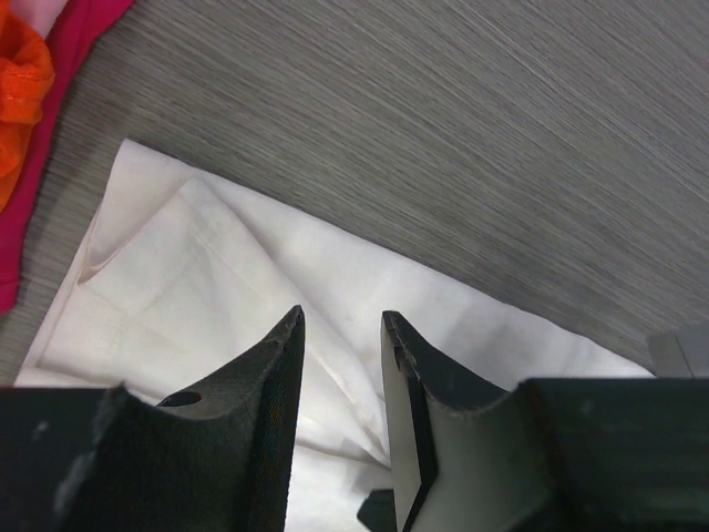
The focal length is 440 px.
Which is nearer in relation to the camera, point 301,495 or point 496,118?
point 301,495

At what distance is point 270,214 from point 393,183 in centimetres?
7.0

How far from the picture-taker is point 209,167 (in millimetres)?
207

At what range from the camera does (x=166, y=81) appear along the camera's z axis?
0.198 metres

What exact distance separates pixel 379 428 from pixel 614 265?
187 millimetres

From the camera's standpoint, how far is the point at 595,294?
0.282m

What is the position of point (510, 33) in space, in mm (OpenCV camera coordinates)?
(89, -135, 249)

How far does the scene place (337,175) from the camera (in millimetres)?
225

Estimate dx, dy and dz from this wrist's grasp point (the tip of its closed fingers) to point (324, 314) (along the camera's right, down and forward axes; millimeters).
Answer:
(-13, 5, 77)

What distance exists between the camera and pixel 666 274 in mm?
299

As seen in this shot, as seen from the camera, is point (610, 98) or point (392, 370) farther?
point (610, 98)

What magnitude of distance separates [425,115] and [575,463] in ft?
0.749

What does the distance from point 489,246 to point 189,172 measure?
167 millimetres

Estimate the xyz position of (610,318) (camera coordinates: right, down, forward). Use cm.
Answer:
(17.0, 3.3, 28.7)

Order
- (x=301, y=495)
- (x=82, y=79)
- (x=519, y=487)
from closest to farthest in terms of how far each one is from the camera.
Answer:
1. (x=519, y=487)
2. (x=82, y=79)
3. (x=301, y=495)

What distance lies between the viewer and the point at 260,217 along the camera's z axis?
0.205 m

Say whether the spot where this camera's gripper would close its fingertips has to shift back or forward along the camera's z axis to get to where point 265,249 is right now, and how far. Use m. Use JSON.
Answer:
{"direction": "forward", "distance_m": 0.060}

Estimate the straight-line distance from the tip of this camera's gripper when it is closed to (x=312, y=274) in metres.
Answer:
0.075

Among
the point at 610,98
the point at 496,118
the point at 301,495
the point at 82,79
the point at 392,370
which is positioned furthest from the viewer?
the point at 610,98

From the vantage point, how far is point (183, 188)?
0.629 feet

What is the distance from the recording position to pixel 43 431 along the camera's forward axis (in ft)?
0.103

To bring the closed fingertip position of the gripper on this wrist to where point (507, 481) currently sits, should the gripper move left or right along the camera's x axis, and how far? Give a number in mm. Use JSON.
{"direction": "right", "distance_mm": 19}

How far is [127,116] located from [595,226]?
27.3cm

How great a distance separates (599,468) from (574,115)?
28.5 cm

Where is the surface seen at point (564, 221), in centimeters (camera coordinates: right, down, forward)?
(13.0, -2.9, 27.0)

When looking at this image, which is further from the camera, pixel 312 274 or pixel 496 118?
pixel 496 118

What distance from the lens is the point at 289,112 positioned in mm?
216
